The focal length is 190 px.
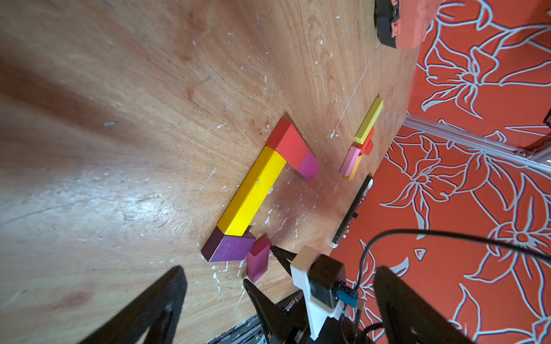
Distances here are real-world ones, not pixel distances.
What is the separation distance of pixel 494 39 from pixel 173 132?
67.4 centimetres

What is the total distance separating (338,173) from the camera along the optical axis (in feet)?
1.374

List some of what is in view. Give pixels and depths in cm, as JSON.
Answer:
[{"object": "red block", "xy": [291, 143], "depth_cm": 20.3}]

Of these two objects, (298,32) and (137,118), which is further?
(298,32)

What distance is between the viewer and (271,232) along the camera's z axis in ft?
0.953

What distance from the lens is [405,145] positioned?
32.18 inches

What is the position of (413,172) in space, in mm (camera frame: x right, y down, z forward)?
(546, 23, 778)

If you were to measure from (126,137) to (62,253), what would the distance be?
2.71 inches

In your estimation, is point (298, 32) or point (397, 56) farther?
point (397, 56)

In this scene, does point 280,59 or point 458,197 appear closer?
point 280,59

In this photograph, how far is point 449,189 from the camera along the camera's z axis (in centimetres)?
71.1

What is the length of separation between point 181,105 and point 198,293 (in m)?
0.194

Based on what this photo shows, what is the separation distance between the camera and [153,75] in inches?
4.05

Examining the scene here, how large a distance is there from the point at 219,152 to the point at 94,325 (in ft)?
0.469

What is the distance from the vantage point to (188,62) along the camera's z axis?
0.370 ft

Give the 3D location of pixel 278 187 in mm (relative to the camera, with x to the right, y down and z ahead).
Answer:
(1, 25, 251)

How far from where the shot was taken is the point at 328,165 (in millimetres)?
355

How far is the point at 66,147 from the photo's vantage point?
8.9 cm
